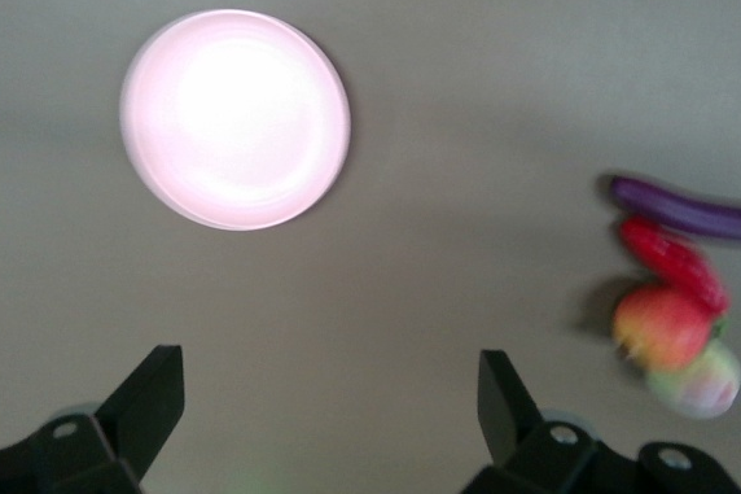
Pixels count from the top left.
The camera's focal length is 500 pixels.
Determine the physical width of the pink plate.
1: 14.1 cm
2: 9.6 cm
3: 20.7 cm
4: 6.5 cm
3
